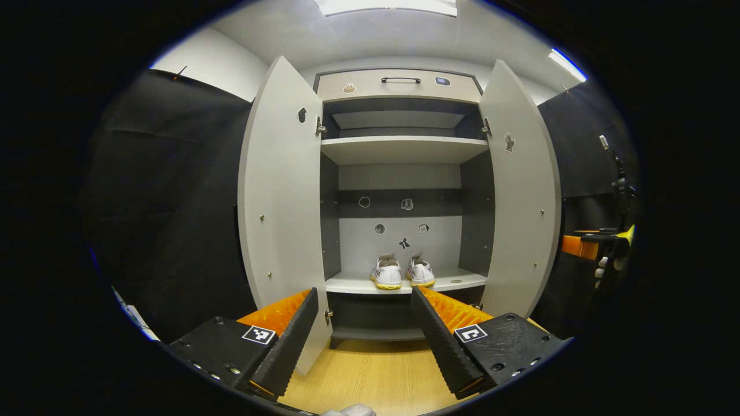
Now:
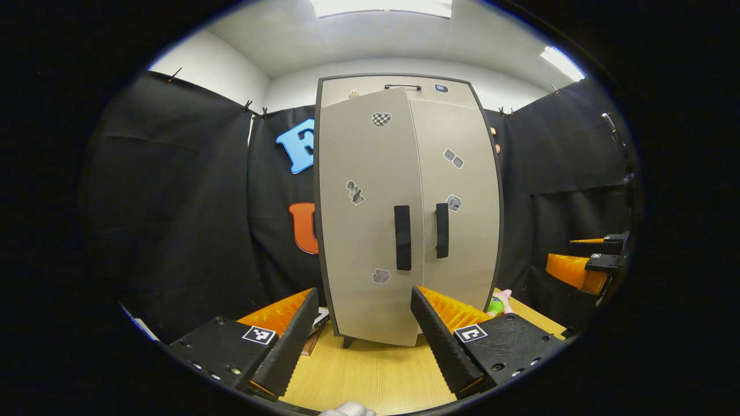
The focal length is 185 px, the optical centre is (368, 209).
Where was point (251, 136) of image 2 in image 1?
hidden
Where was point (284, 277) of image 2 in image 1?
hidden
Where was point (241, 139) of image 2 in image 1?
hidden
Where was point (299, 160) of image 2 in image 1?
hidden
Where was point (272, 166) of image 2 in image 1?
hidden
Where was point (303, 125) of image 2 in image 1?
hidden
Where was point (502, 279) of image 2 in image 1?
hidden
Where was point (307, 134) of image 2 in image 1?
hidden
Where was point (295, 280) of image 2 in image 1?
hidden
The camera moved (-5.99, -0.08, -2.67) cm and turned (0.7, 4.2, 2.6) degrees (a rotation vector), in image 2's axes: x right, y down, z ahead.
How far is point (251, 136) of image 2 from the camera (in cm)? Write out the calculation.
Match in image 1: hidden, so can't triangulate
Depth: about 88.5 cm
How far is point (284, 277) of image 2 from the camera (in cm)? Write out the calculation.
Match in image 1: hidden, so can't triangulate
Depth: about 91.5 cm
